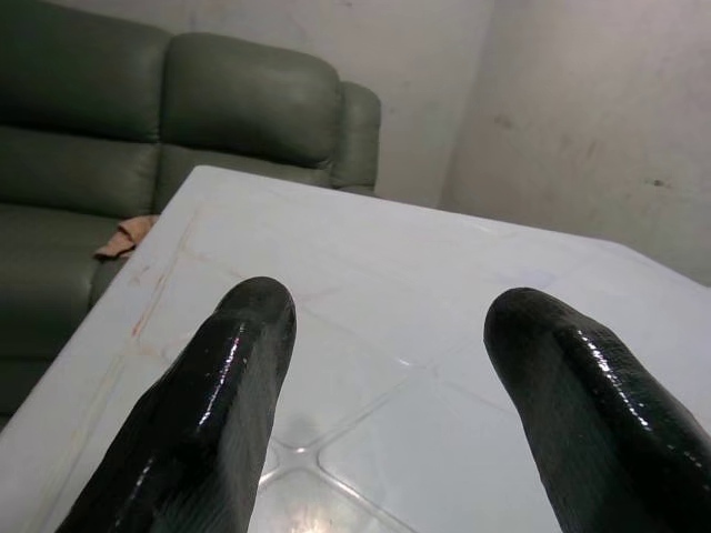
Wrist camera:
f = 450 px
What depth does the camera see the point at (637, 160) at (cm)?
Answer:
About 96 centimeters from the camera.
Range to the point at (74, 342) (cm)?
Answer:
Roughly 26 centimeters from the viewpoint.
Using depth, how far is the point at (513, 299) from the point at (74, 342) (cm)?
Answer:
26 centimeters or so.
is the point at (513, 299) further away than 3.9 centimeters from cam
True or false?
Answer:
True
